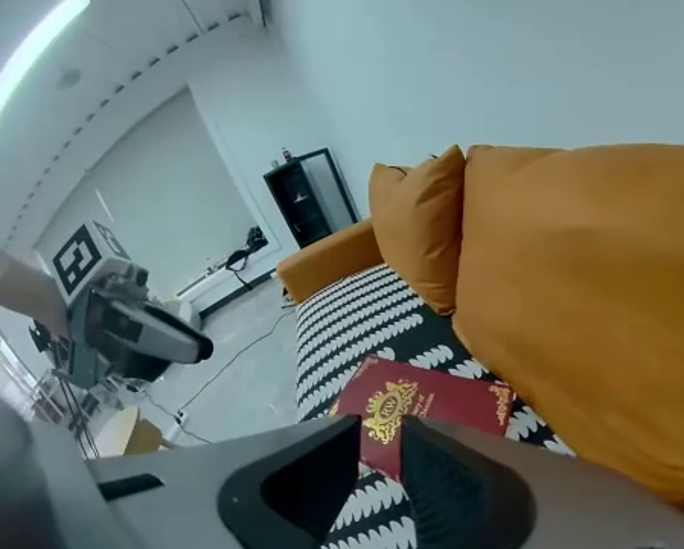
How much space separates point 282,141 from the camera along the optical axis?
2363 mm

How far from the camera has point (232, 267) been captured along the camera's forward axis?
9.079 feet

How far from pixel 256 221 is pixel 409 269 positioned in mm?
2645

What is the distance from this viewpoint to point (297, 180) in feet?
7.484

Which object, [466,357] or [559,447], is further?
[466,357]

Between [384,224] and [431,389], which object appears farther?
[384,224]

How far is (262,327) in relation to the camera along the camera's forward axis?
6.017 ft

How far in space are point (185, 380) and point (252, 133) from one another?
247.2 cm

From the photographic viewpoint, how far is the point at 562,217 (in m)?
0.168

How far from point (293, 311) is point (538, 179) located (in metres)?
1.765

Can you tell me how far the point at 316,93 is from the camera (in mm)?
1800

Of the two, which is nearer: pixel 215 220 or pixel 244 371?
pixel 244 371

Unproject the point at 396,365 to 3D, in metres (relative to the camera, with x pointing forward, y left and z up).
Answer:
(0.378, -0.095, -0.161)

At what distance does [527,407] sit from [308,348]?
56.5 centimetres

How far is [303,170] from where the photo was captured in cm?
214.7

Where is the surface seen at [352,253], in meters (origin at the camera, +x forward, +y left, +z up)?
(0.946, -0.042, 0.085)

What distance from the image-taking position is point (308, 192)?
2.321 metres

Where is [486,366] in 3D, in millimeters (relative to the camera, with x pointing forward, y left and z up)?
(330, -250, -159)

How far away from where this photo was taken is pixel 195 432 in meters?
1.098

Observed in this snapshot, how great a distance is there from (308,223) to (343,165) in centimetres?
69.7

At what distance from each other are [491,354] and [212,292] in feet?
10.320

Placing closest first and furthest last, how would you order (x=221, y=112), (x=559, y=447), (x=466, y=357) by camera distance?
1. (x=559, y=447)
2. (x=466, y=357)
3. (x=221, y=112)

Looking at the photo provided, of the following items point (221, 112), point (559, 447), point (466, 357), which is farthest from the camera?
point (221, 112)
